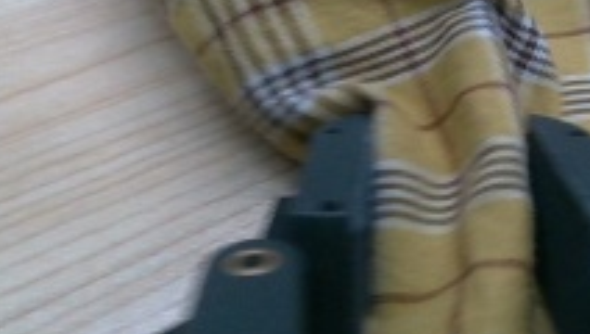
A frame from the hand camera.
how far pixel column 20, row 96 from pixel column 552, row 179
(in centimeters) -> roughly 10.8 centimeters
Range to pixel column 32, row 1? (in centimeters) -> roughly 14.8 centimeters
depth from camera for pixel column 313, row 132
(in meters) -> roughly 0.095 meters
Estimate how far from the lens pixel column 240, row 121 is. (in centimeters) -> roughly 12.5 centimeters
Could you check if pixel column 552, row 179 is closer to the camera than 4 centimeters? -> no
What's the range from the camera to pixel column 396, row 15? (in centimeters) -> roughly 9.5 centimeters
